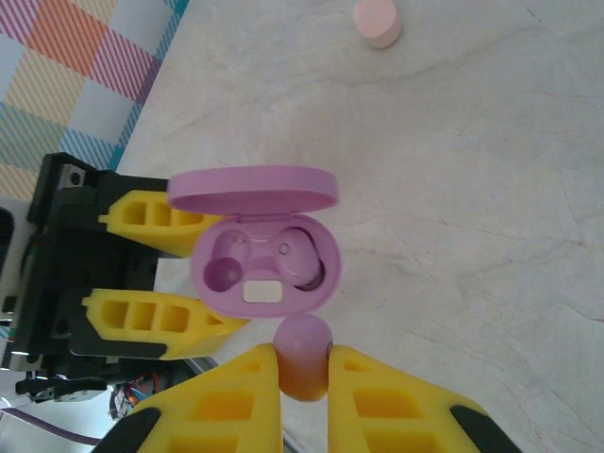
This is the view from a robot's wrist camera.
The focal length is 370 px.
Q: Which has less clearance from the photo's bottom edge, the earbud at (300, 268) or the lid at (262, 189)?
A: the earbud
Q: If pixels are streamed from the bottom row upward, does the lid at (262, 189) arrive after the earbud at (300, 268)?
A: yes
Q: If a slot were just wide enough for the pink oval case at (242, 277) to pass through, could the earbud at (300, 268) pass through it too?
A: yes
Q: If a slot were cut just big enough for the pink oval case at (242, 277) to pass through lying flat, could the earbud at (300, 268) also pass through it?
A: yes
